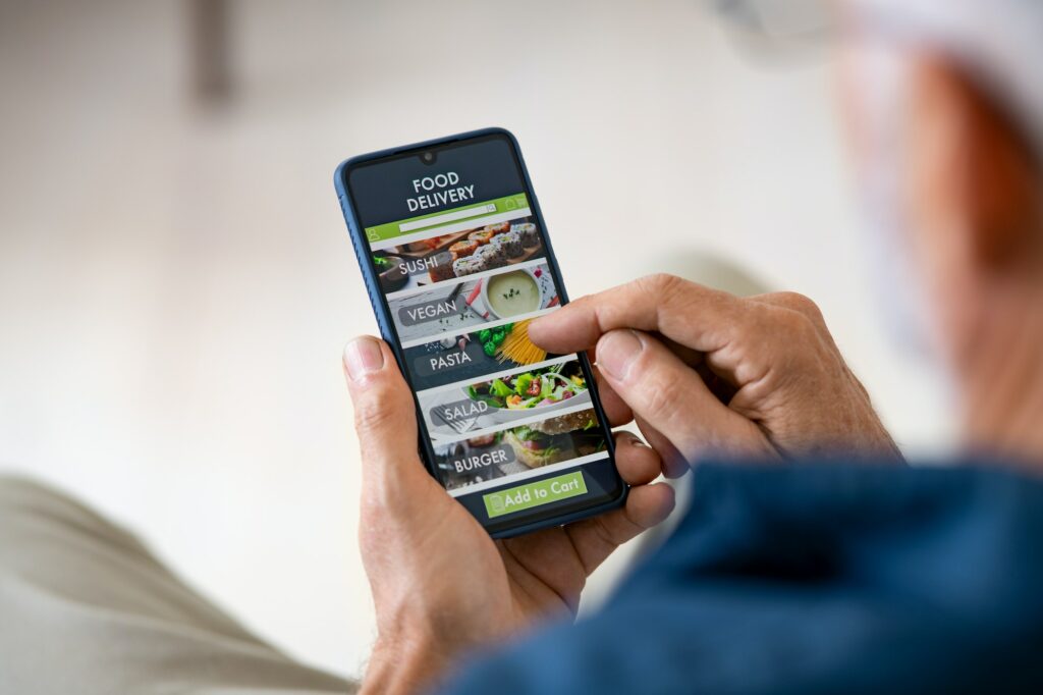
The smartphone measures 6.7 centimeters across.
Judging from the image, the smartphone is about 15.3 centimeters long.
